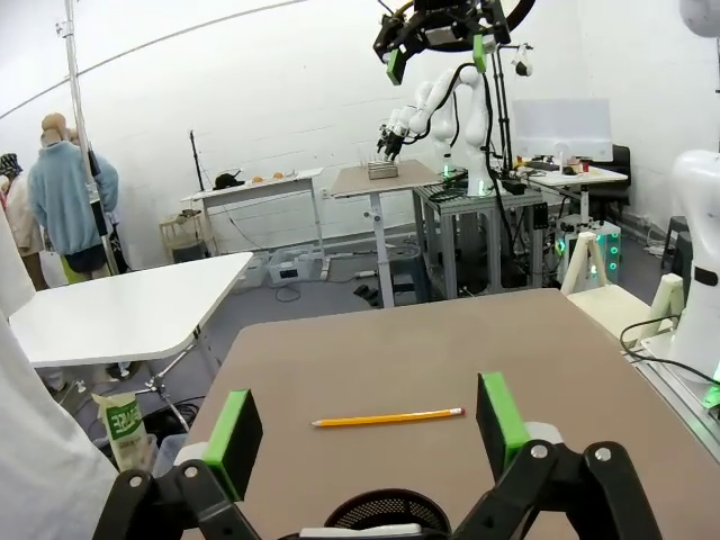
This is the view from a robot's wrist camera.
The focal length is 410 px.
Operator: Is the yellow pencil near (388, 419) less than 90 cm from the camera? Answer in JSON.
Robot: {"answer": true}
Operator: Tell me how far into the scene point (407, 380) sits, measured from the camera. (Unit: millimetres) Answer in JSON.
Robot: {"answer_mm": 532}
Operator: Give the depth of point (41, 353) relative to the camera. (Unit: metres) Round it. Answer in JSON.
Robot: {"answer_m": 0.73}
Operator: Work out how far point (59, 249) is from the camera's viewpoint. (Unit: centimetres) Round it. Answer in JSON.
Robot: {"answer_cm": 198}
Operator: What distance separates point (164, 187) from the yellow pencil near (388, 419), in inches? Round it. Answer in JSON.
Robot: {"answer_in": 163}
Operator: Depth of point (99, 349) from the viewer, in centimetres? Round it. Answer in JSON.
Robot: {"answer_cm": 72}
